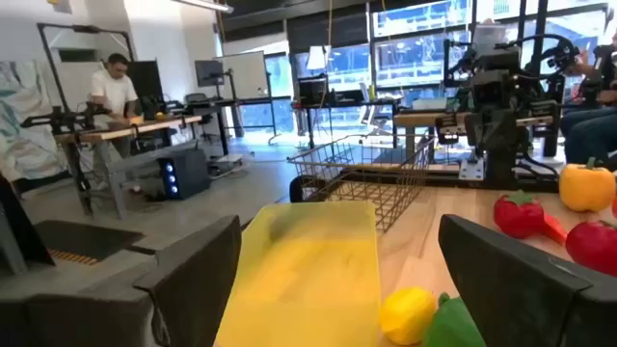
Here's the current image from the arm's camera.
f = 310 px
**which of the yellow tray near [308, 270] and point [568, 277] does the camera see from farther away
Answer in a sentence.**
Between the yellow tray near [308, 270] and point [568, 277], the greater distance from the camera belongs to the yellow tray near [308, 270].

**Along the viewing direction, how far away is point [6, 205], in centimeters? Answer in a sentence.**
The distance between the lens and point [6, 205] is 228.4 centimeters.

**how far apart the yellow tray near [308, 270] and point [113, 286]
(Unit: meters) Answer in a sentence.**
The segment joining the yellow tray near [308, 270] and point [113, 286] has a length of 0.413 meters.

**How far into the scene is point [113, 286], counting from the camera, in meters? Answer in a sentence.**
From the viewpoint of this photo, point [113, 286] is 0.061 meters away.

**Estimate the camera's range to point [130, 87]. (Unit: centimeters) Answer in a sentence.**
The distance from the camera to point [130, 87] is 341.8 centimeters.

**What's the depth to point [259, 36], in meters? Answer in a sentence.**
The depth of point [259, 36] is 5.088 meters.

